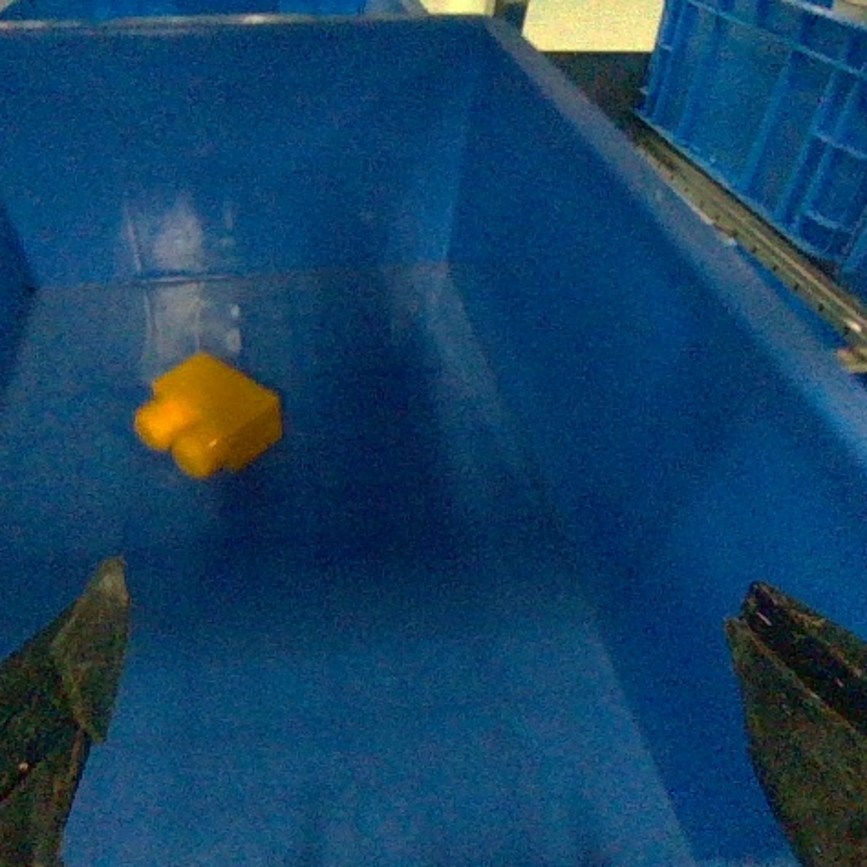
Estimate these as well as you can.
Q: Which side edge, left or right, could the orange-yellow block near column 209, row 416 reach only after the longer sideways trip?
A: right
Q: Is it true that the orange-yellow block near column 209, row 416 is anywhere but the right half of the image?
A: yes
